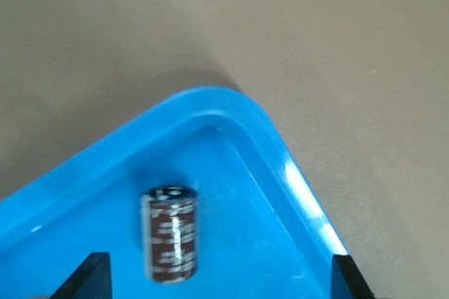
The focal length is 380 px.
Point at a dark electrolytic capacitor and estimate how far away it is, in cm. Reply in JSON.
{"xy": [169, 206], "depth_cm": 19.1}
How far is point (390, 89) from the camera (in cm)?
22.5
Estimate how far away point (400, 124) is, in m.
0.230
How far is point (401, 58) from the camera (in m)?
0.223
